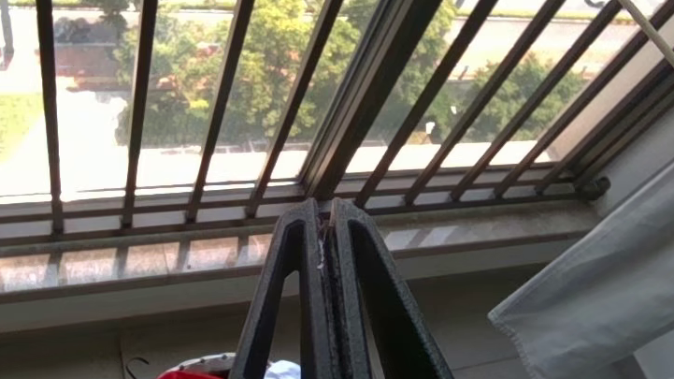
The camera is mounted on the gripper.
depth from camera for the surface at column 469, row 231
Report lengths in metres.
1.571 m
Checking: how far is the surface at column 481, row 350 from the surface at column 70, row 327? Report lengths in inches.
42.7 in
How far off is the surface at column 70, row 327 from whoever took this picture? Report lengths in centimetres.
135.6 cm
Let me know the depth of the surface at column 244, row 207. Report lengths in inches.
51.9 in
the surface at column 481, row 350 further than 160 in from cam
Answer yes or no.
no
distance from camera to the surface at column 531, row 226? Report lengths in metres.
1.661 m
